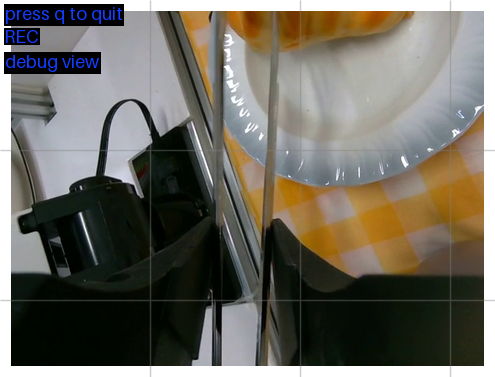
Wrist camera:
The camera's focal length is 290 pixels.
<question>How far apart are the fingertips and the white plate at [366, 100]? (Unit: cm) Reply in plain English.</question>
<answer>Around 12.6 centimeters, I'd say.</answer>
